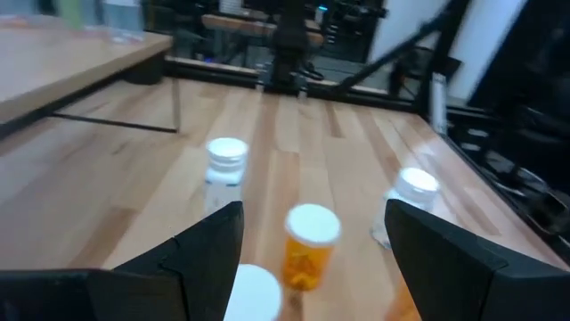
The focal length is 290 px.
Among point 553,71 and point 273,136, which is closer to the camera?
point 273,136

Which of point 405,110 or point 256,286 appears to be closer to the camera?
point 256,286

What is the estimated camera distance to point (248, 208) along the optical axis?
33.9 cm

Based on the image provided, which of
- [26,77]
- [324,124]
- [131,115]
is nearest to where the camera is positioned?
[26,77]

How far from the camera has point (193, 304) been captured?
65mm

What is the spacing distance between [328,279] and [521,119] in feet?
2.537

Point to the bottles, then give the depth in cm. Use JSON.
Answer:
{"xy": [307, 240], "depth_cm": 21.9}

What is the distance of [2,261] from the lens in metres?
0.235

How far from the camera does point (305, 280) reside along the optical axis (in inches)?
9.80

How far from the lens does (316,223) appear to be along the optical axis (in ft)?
0.764

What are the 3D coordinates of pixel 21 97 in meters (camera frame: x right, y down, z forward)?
(-0.167, -0.041, 0.179)

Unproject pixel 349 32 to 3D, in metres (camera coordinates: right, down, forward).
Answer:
(0.631, -1.339, 2.937)

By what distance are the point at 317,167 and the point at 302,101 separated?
29.5cm

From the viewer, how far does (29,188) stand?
0.311 metres

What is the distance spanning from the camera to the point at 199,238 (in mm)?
74

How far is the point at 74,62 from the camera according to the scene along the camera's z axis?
244 mm

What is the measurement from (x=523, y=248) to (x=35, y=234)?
52.8cm

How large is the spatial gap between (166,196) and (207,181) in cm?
8.3
